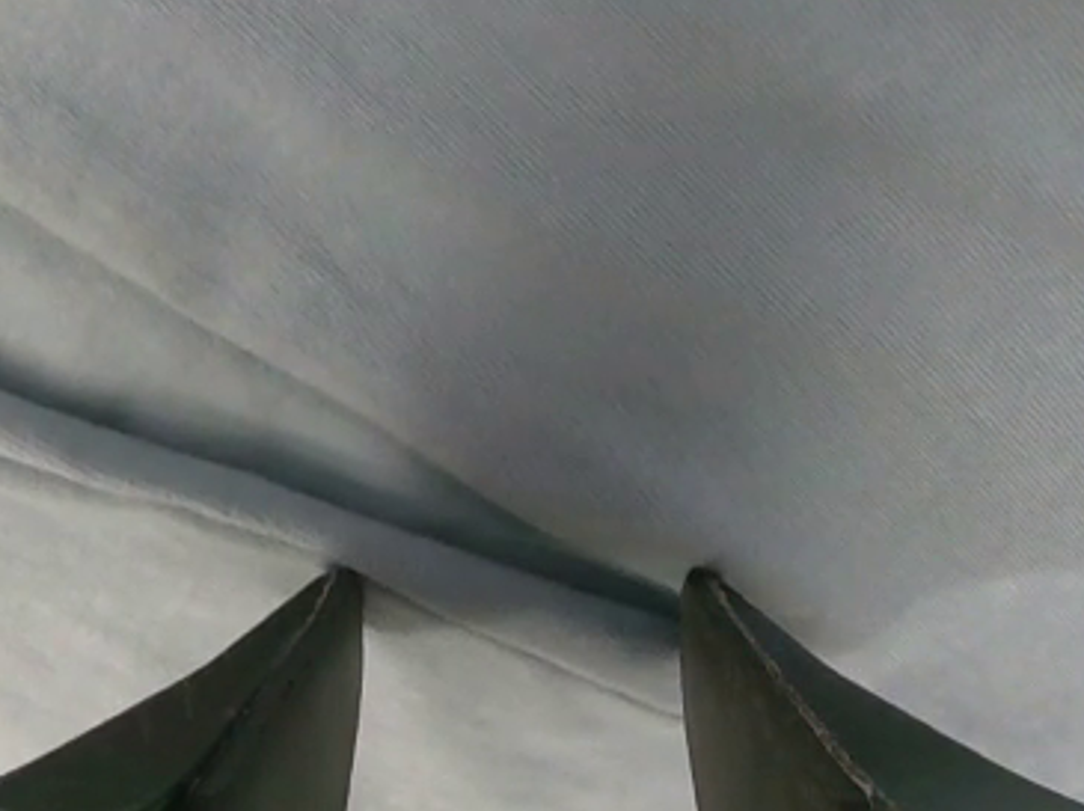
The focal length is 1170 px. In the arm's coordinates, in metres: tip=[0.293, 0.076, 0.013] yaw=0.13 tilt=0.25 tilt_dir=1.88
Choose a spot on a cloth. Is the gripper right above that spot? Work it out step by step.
Cloth: at (527, 173)
Going straight down, the gripper lands at: (519, 581)
Error right in the image ≈ 0.001 m
Error up in the image ≈ 0.055 m
Image right, in the arm's axes = (cos(yaw), sin(yaw)) = (cos(0.13), sin(0.13)) = (0.992, 0.130)
Image up, in the arm's axes = (-sin(yaw), cos(yaw)) = (-0.130, 0.992)
Move = error right × image right + error up × image up = 0.001 × (0.992, 0.130) + 0.055 × (-0.130, 0.992) = (-0.006, 0.055) m
Goal = tip + move = (0.293, 0.076) + (-0.006, 0.055) = (0.287, 0.131) m
Distance to move = √((-0.006)² + 0.055²) = 0.055 m
Lined up (within 0.02 m)? 0.055 ≥ 0.02, so no
